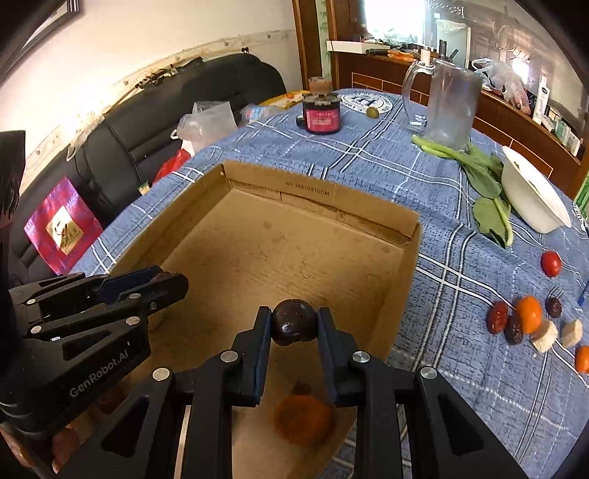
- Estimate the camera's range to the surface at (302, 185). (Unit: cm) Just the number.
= 19.3
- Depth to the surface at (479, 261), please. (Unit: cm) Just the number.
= 16.1
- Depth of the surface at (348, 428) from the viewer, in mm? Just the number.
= 83
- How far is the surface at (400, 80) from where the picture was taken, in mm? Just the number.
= 634
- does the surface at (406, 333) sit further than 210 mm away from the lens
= no
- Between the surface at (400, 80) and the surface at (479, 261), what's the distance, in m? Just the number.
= 0.893
